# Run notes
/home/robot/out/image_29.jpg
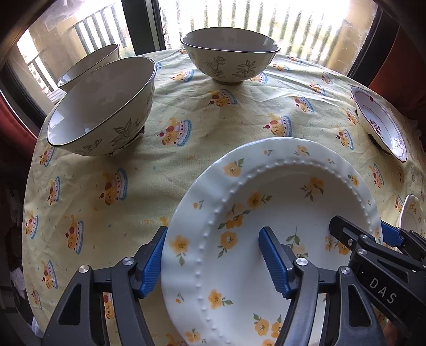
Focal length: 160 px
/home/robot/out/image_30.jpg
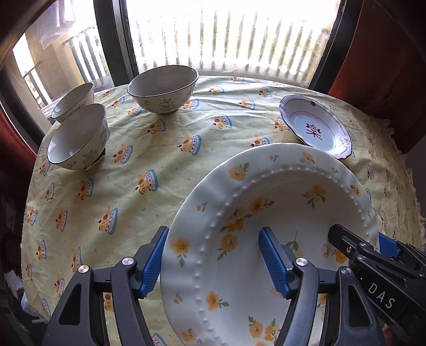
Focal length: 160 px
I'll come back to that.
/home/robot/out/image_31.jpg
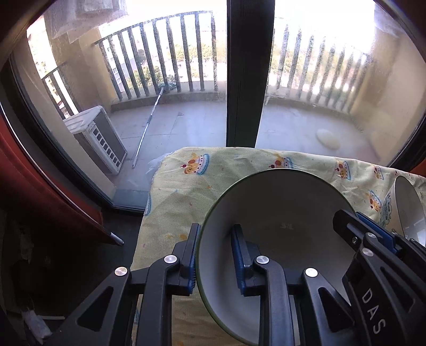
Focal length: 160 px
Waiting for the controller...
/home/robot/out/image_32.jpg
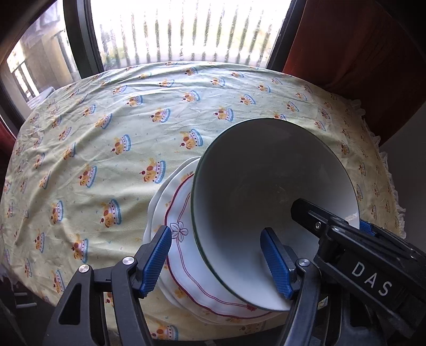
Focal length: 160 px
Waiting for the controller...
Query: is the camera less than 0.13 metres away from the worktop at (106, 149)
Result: nope
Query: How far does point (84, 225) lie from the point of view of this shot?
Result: roughly 0.176 metres
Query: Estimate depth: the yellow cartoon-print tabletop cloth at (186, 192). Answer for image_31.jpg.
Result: roughly 0.183 metres
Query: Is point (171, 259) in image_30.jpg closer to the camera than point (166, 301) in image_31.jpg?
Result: nope
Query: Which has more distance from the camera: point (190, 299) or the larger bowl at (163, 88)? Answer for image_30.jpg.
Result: the larger bowl at (163, 88)
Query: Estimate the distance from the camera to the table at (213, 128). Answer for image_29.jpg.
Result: roughly 0.168 metres
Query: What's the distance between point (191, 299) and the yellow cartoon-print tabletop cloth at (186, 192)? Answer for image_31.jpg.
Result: roughly 0.115 metres
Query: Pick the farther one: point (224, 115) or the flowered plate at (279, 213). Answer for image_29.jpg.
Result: point (224, 115)
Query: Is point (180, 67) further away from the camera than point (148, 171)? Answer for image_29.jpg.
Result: yep
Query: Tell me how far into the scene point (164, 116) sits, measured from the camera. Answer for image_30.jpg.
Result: roughly 0.281 metres
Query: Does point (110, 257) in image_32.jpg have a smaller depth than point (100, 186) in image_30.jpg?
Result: yep
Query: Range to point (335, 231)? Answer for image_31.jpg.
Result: roughly 0.105 metres
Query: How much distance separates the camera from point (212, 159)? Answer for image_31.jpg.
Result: roughly 0.212 metres
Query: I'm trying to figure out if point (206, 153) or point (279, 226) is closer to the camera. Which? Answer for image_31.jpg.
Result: point (279, 226)
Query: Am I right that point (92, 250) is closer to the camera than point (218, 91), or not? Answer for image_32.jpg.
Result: yep
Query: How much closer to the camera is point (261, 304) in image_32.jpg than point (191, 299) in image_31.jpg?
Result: 0.066 metres
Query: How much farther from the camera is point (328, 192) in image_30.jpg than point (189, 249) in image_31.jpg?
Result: 0.032 metres
